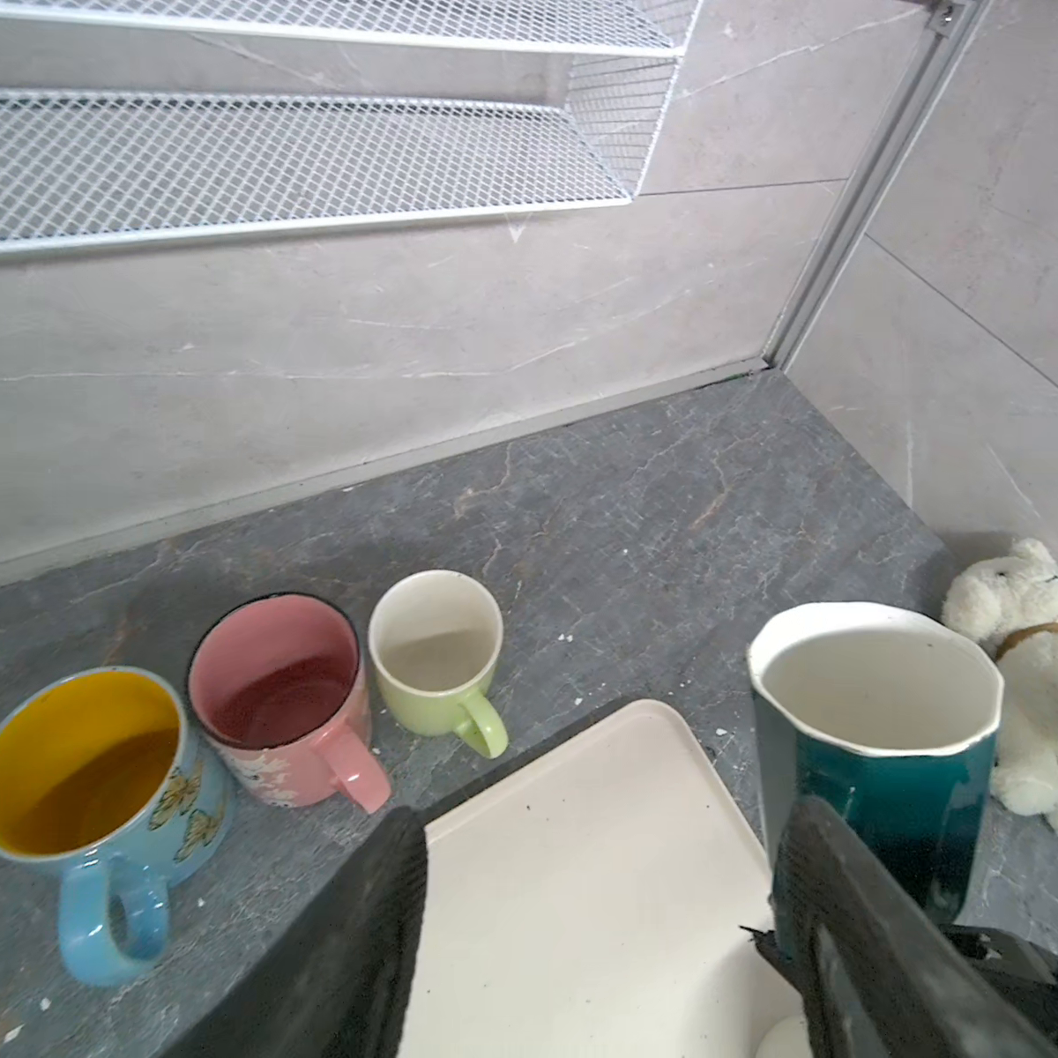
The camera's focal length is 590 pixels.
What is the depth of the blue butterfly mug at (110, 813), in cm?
31.0
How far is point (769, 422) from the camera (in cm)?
75.3
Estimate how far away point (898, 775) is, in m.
0.17
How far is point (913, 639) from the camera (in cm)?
22.9
